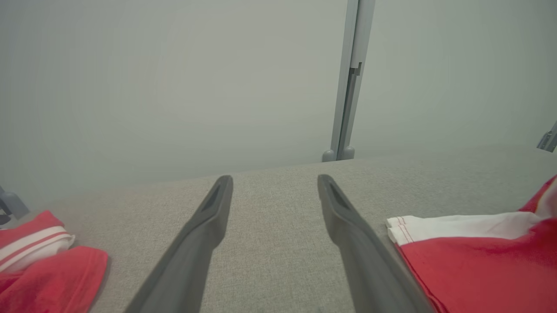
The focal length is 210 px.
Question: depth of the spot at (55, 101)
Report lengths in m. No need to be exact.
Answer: 0.48 m

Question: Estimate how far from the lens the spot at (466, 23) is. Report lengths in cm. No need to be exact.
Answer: 58 cm

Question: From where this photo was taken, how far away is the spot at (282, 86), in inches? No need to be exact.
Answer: 23 in

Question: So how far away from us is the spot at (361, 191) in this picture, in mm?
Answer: 312 mm

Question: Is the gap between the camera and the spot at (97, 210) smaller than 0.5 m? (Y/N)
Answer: Y

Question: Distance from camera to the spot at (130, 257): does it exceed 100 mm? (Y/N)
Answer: Y

